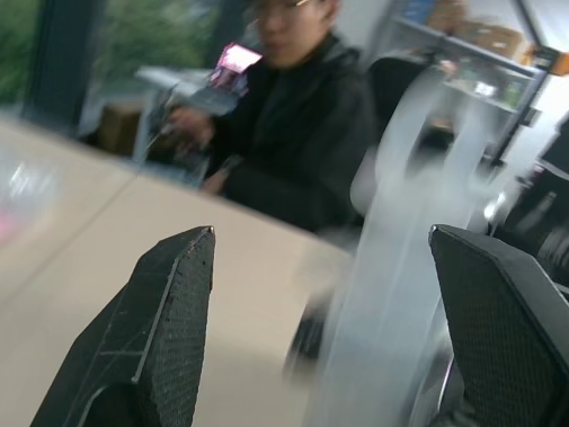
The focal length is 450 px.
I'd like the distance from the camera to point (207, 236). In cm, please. 9.8cm
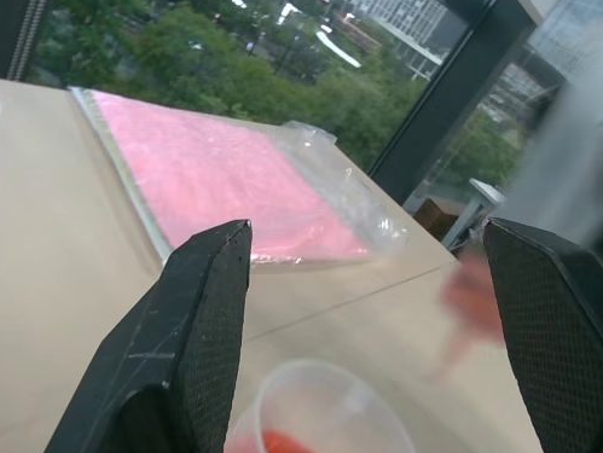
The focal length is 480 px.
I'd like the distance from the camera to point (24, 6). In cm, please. 88.3cm
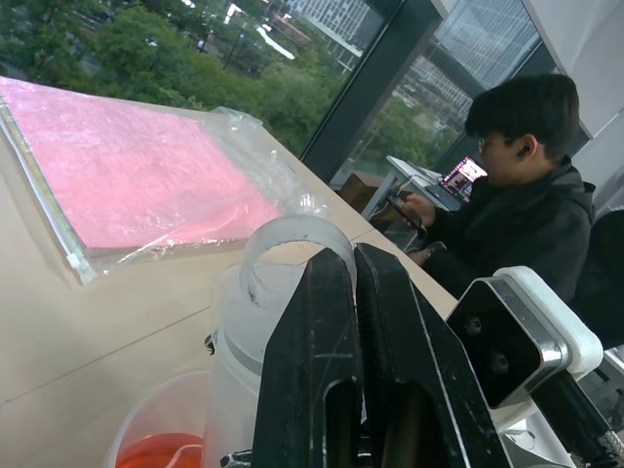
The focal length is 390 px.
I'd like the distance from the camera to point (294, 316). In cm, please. 6.9cm
